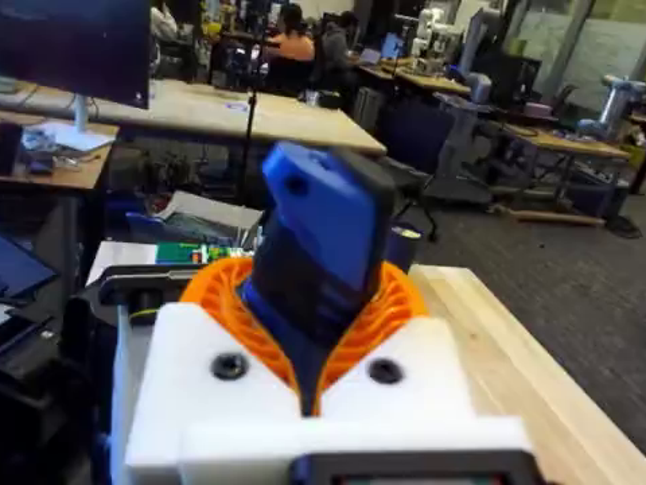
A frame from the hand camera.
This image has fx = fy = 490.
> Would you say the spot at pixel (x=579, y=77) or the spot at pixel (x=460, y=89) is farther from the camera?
the spot at pixel (x=579, y=77)
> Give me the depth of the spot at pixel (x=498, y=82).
15.9 feet
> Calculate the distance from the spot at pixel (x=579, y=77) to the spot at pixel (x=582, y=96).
0.8 feet
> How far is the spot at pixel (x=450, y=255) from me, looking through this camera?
11.4 feet
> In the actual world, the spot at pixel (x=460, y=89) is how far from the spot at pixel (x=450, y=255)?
6.2 feet
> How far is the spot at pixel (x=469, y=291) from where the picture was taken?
3.3 feet
